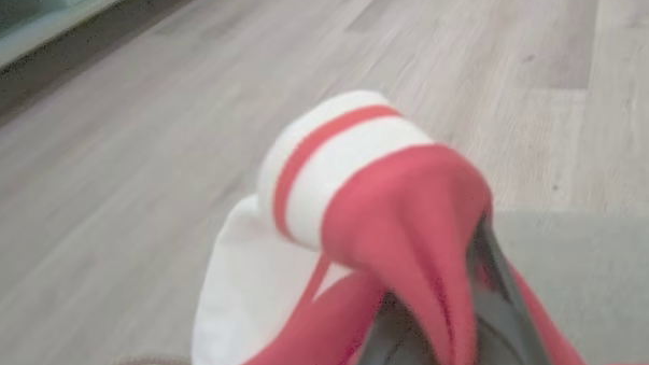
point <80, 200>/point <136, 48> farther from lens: point <136, 48>
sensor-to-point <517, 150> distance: 3.2ft
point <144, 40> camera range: 6.5ft
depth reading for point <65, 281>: 3.4ft
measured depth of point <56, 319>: 3.2ft
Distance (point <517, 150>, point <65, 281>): 2.8ft
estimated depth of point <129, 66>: 5.9ft
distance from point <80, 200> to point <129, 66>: 2.3ft
